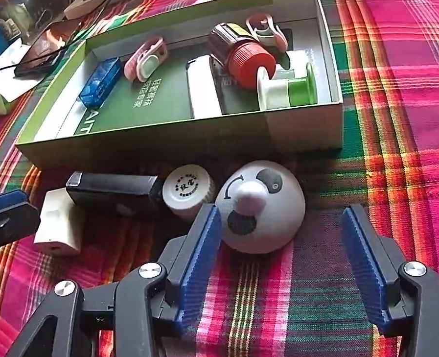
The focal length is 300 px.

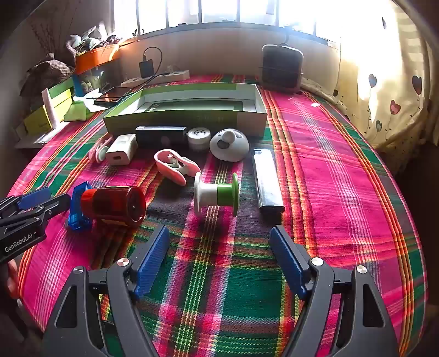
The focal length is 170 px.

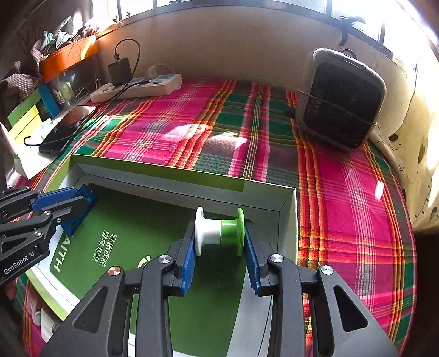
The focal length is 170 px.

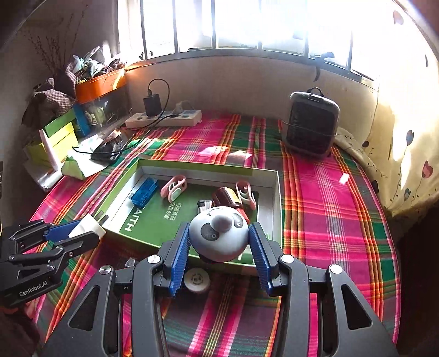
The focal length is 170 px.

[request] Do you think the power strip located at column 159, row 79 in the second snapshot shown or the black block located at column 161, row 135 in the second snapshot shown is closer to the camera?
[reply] The black block
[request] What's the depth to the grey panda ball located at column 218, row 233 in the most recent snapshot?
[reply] About 10.6 centimeters
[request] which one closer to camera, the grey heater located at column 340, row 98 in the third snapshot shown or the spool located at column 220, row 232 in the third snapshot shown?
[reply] The spool
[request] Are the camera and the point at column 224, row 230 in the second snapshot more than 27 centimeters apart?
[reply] No
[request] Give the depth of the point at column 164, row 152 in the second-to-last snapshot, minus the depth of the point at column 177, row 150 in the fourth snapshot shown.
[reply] -16.7 centimeters
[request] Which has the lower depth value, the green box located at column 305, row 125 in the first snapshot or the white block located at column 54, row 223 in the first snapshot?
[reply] The green box
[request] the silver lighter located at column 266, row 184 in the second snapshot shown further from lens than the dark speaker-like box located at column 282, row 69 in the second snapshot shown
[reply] No
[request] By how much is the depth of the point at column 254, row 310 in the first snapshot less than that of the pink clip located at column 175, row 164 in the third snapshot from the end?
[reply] 3.3 centimeters
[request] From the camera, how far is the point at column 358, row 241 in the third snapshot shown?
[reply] About 11.8 centimeters
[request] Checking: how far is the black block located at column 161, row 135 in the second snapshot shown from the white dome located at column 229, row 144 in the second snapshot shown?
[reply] About 7.7 centimeters
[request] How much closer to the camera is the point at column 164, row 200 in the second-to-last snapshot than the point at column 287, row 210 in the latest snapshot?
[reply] 8.7 centimeters
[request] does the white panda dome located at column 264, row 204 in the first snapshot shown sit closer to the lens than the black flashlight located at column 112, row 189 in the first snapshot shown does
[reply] Yes
